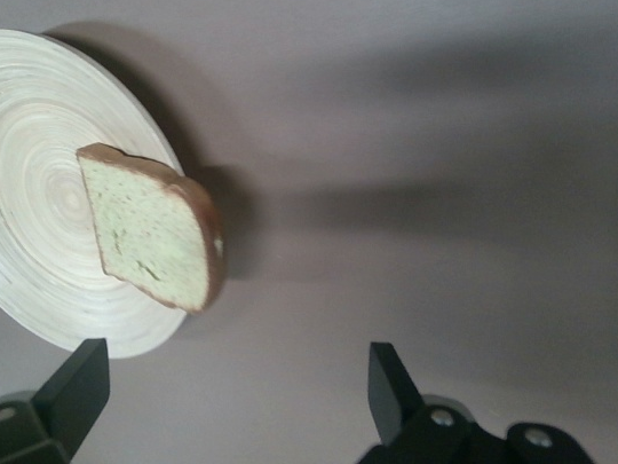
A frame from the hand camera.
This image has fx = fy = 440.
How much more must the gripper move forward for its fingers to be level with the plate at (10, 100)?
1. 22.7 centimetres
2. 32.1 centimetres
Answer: 1
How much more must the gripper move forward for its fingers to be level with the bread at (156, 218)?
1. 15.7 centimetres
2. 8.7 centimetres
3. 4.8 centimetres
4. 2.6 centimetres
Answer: 1
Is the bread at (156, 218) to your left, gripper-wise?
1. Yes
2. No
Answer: 1
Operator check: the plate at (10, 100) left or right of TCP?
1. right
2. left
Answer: 2
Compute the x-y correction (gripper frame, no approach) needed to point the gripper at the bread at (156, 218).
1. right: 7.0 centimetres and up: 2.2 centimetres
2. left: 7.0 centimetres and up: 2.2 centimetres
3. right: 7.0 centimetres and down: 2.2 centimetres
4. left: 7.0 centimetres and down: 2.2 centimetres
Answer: 2
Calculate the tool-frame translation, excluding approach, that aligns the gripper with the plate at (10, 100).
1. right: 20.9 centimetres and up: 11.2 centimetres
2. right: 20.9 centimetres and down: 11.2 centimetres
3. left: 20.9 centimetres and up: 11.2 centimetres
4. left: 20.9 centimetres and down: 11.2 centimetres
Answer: 3
